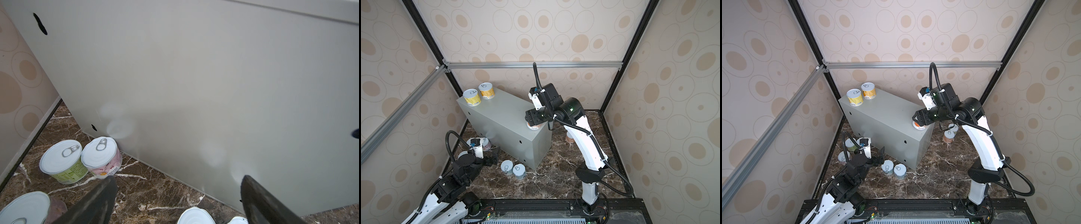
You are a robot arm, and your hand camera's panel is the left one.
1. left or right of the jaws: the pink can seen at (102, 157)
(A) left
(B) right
A
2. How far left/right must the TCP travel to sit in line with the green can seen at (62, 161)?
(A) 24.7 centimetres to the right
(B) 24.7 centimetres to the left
B
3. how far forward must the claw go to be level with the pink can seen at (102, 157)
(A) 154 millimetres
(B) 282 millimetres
A
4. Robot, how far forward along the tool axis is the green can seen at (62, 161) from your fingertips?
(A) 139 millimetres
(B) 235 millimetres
A
